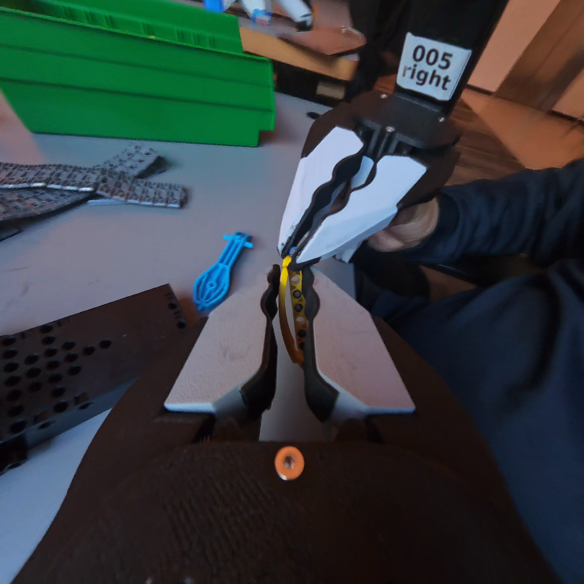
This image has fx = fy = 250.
Estimate depth: the spot at x=533, y=126. Tell me briefly. Estimated at 359.3 cm.
Which sits closer to the camera, the spot at x=60, y=88 or the black perforated plate at x=63, y=363, in this frame? Tell me briefly. The black perforated plate at x=63, y=363, by the look of it.
Which would the camera see as farther away: the spot at x=191, y=2 or the spot at x=171, y=185? Tell me briefly. The spot at x=191, y=2 is further away.
I need to know which is nearer the camera, the spot at x=565, y=392 or the spot at x=395, y=394. Tell me briefly. The nearer one is the spot at x=395, y=394.
Is the spot at x=167, y=484 more than 10 cm from where the picture was taken? True or false? false
How far is the spot at x=533, y=126 to the black perforated plate at x=63, y=363? Tell me briefly. 561.0 cm
